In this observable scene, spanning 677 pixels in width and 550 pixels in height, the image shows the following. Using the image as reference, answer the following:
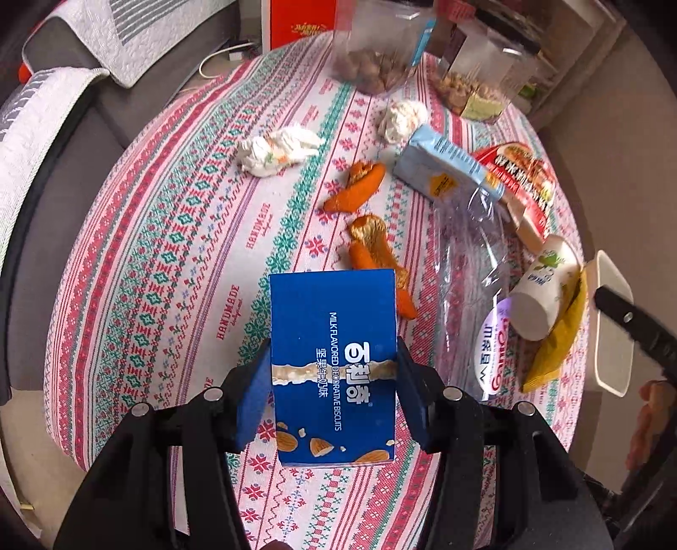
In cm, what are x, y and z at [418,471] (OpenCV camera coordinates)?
(6.9, 15.7, 16.1)

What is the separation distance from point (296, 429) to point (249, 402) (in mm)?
34

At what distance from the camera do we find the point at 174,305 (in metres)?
0.176

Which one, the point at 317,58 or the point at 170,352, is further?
the point at 317,58

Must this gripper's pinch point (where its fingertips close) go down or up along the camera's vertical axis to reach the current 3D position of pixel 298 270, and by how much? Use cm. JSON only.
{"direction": "up", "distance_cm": 4.2}

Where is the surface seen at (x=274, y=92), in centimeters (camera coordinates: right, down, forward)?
(-7.3, -23.3, 25.8)

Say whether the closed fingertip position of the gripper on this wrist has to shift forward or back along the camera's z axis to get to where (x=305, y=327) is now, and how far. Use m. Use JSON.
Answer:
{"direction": "back", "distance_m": 0.023}

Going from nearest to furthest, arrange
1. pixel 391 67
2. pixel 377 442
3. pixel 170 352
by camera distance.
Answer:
pixel 377 442, pixel 170 352, pixel 391 67

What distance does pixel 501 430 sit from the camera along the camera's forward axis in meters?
0.061

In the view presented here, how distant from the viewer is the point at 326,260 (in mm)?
200

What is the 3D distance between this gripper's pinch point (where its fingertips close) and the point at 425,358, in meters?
0.097

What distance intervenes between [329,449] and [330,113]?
0.299 meters

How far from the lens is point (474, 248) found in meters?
0.165

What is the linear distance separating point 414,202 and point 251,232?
0.146m

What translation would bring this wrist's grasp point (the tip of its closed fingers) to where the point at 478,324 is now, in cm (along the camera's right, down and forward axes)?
(9.3, -0.6, 1.6)

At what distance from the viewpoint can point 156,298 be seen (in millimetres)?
175

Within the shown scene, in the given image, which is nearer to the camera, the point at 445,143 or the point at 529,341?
the point at 445,143

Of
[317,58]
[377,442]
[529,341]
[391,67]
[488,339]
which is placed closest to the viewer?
[377,442]

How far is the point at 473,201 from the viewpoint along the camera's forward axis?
6.94 inches

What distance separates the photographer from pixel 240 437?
6.5 cm

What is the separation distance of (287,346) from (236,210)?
0.143 metres

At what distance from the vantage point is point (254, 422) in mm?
80

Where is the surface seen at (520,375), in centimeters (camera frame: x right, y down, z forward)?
(18.3, 9.4, 19.3)

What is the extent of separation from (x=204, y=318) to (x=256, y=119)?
0.693ft

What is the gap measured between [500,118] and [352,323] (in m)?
0.422

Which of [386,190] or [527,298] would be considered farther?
[386,190]

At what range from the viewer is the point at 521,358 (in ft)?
0.649
